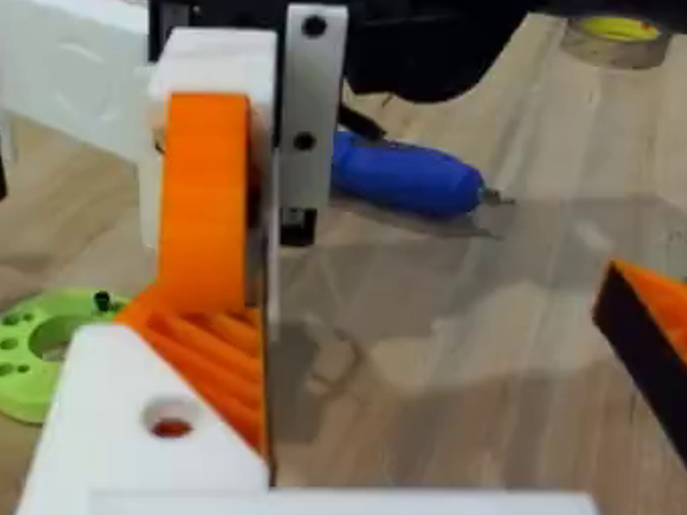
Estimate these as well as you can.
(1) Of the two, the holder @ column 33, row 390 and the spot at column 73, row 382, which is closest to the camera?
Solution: Going with the spot at column 73, row 382.
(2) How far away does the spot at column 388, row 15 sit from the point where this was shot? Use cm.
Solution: Somewhere near 32cm.
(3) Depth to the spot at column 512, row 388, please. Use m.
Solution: The camera is 0.40m from the spot at column 512, row 388.
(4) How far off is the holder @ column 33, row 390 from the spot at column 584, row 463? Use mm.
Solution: Roughly 266mm in a straight line.
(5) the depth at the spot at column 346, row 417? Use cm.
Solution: It's about 38cm away.
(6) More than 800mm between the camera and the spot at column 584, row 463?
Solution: no
